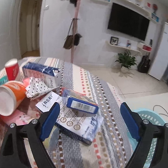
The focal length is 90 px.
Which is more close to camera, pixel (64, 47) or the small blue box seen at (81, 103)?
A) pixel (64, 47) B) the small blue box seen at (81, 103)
B
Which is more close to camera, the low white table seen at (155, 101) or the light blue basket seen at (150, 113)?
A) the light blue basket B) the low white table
A
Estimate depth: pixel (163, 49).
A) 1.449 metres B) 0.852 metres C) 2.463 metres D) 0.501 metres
A
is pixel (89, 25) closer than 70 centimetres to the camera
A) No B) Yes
A
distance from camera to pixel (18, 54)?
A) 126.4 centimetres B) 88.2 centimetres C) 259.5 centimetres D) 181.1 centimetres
D
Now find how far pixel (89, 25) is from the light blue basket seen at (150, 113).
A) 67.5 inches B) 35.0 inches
A
